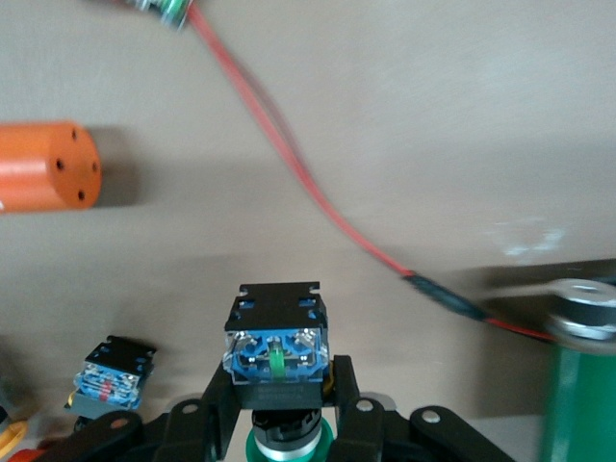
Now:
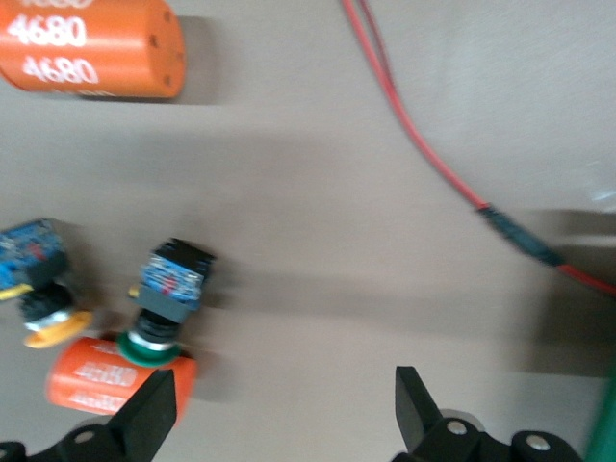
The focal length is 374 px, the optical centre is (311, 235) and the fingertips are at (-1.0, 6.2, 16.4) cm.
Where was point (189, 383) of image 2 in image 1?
out of view
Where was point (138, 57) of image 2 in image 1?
[42, 181]
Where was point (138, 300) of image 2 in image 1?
[74, 409]
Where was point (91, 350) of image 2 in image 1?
out of view
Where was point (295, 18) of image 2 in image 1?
[205, 120]
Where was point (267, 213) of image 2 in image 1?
[202, 301]
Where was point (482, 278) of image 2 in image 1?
[419, 339]
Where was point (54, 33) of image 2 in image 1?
out of view
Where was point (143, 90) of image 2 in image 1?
[55, 208]
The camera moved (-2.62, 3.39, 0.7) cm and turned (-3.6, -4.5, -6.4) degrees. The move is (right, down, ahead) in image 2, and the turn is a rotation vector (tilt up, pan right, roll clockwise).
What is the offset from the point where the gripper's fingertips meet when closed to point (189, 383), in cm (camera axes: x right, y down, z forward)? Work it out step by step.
Same point in image 1: out of view, so can't triangulate
Estimated depth ≈ 26.8 cm
Right of the camera = (x - centre x) · depth / focal length = (189 - 311) · 26.8 / 374 = -8.7 cm
Down from the camera = (y - centre y) · depth / focal length = (383 - 235) · 26.8 / 374 = 10.6 cm
Offset = (right, down, depth) - fingertips = (-8.7, 10.6, 26.8) - (-1.0, 6.2, 16.4) = (-7.7, 4.4, 10.4) cm
Would the fingertips close on that exact spot? no
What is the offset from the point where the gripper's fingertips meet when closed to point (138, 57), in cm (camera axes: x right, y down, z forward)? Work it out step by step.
Same point in image 1: (42, 181)
Lens distortion: small
Without the rotation = (42, 181) rotated by (3.6, 4.5, 6.4) degrees = (90, 133)
Parallax in y = 133 - 57 = 76 px
Pixels from centre = 133 - 235 = -102 px
Depth = (focal length · move down - pixels from centre · move ahead) / parallax = (374 · 3.39 - (-102) · 0.7) / 76 = (1267.86 - (-71.4)) / 76 = 1339.26 / 76 = 17.6 cm
Right of the camera = (x - centre x) · depth / focal length = (138 - 311) · 17.6 / 374 = -8.1 cm
Down from the camera = (y - centre y) · depth / focal length = (57 - 235) · 17.6 / 374 = -8.4 cm
Offset = (right, down, depth) - fingertips = (-8.1, -8.4, 17.6) - (-1.0, 6.2, 16.4) = (-7.1, -14.6, 1.2) cm
Would the fingertips close on that exact spot? no
